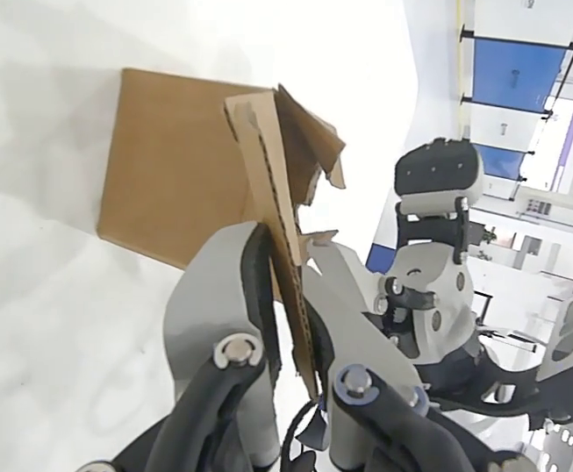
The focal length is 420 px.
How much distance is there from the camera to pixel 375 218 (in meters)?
0.680

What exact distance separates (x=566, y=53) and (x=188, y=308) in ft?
16.029

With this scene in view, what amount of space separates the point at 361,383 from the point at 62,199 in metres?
0.167

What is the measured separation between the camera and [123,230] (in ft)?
0.673

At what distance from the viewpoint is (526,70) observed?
4.209m

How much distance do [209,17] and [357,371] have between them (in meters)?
0.227

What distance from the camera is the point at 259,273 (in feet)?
0.370

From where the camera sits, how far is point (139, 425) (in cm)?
28.7

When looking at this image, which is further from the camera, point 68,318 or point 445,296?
point 445,296

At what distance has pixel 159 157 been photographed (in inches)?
7.61

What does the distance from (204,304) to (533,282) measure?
21.100 ft

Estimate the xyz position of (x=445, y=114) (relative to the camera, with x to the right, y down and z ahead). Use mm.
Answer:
(1723, -1318, 4542)

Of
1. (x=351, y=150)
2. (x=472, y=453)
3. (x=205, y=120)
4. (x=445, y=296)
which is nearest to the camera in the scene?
(x=472, y=453)

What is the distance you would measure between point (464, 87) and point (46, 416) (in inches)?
213.72

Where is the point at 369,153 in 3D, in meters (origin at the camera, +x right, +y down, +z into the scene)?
(0.113, -0.111, 0.570)

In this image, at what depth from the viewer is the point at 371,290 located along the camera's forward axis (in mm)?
210

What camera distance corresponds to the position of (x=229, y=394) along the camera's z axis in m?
0.082

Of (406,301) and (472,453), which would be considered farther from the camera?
(406,301)

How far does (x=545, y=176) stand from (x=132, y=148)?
21.242ft

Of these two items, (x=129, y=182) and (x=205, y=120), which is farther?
(x=129, y=182)

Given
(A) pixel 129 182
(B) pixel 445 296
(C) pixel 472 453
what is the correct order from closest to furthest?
(C) pixel 472 453 < (A) pixel 129 182 < (B) pixel 445 296

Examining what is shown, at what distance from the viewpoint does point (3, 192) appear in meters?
0.170

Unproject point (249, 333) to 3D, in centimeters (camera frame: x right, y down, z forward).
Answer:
(-0.8, 2.2, 9.6)
